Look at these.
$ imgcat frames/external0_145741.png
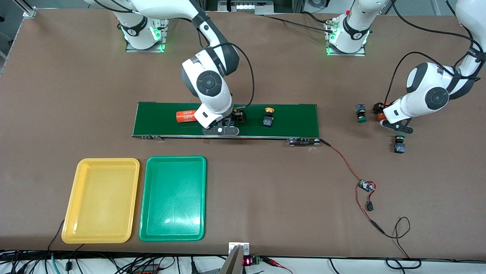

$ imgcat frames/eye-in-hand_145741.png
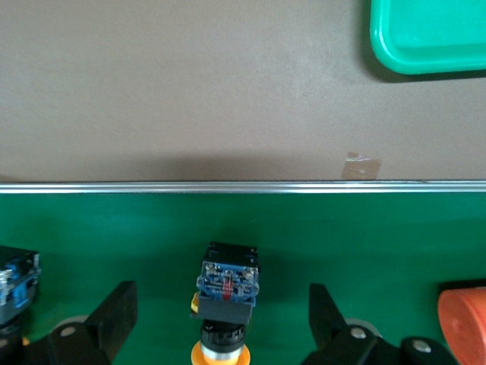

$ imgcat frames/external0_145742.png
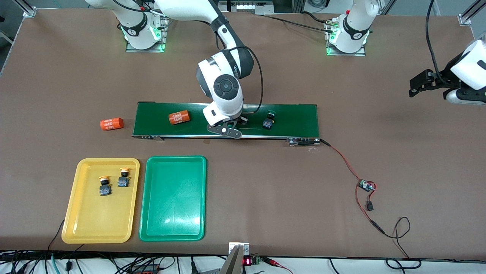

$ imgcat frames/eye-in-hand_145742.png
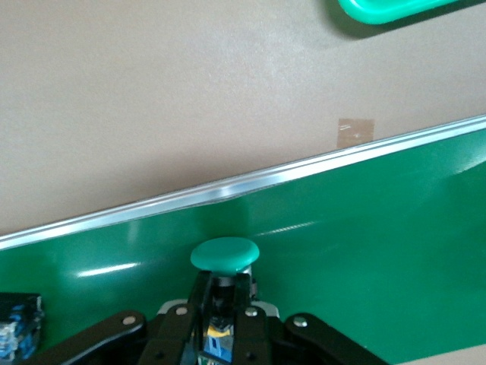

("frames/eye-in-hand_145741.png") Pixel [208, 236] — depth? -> 0.193 meters.
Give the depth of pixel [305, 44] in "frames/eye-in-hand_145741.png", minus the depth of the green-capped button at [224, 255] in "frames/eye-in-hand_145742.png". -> 0.063 meters.
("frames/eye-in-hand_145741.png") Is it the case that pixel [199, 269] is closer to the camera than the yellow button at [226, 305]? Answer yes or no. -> No.
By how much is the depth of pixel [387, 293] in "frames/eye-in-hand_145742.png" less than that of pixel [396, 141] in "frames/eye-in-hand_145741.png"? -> 0.047 meters.
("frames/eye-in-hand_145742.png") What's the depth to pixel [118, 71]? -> 0.222 meters.
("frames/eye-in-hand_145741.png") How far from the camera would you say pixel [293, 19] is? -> 0.226 meters.
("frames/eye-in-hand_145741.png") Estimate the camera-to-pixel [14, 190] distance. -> 0.197 meters.
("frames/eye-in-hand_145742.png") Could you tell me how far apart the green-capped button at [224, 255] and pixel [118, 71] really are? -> 0.161 meters.
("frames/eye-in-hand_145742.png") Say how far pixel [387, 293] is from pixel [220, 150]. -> 0.158 meters.
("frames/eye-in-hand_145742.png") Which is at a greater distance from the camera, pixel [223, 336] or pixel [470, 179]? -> Pixel [470, 179].
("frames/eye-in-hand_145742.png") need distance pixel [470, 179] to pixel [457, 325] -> 0.099 meters.
